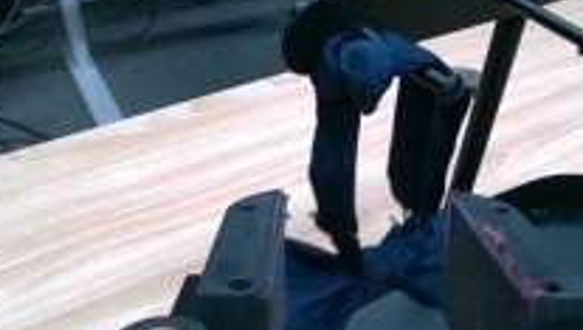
the spot at pixel (128, 131) to the spot at pixel (97, 108) straight line (centimetres) = 116
the spot at pixel (97, 108) distance to camera (centimetres) = 155
depth at the spot at pixel (319, 97) (centimetres) = 18
the spot at pixel (173, 133) observed depth (centimetres) = 46
distance camera to the spot at pixel (128, 131) (centimetres) = 46
farther object (the spot at pixel (195, 241) | the spot at pixel (12, 15)) = spot at pixel (12, 15)
sensor-to-spot at pixel (432, 131) distance (centimetres) = 18
